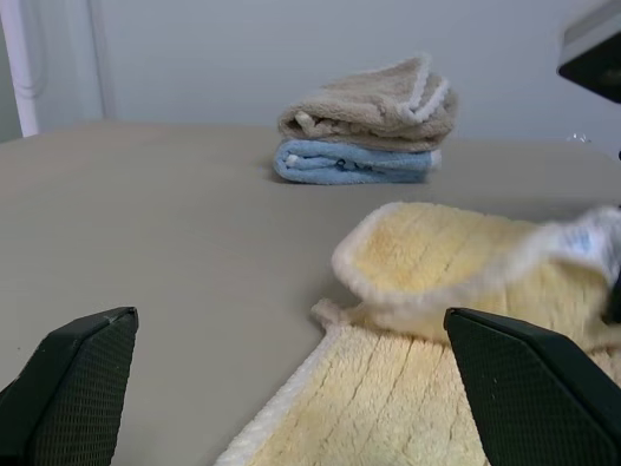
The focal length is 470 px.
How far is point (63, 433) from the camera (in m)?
0.07
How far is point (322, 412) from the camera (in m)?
0.17
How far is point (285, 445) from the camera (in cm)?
15.8
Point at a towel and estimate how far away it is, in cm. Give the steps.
Position in the image: (302, 159)
Edge pixels: (275, 159), (426, 171)
Span in pixels = sqrt((426 - 275)^2 + (171 - 159)^2) = 151 px
Real span: about 14.7 cm
Distance from the camera = focal length * real span / span in pixels = 470 * 14.7 / 151 = 45.8 cm
